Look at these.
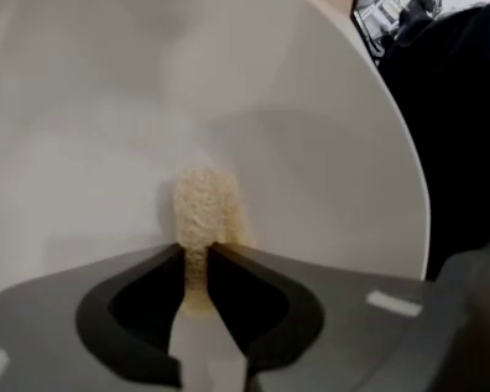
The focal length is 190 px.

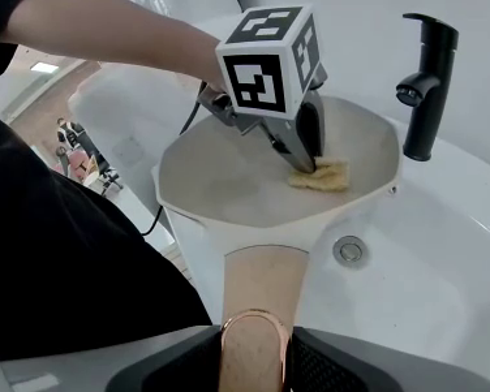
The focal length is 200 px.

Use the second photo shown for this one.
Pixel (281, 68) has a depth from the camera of 5.4 inches.
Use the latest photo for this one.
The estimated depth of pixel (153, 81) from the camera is 15.1 inches.
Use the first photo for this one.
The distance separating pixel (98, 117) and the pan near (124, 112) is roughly 0.8 inches.
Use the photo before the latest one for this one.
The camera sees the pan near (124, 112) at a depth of 4.1 inches.
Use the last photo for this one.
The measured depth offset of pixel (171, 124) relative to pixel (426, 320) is 12.9 inches.
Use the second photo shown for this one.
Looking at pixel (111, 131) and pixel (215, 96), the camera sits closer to pixel (215, 96).
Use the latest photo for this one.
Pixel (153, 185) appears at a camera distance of 19.0 inches.
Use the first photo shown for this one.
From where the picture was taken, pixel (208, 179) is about 4.2 inches away.
